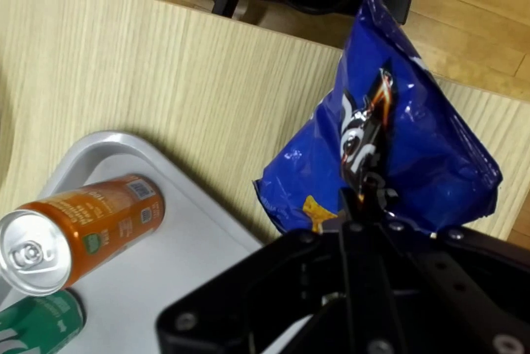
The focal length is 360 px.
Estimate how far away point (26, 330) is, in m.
0.29
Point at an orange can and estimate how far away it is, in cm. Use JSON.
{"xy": [68, 230], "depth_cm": 21.2}
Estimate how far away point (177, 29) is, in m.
0.29
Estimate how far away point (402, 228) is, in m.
0.13
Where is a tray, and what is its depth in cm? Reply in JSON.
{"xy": [199, 244], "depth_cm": 31.3}
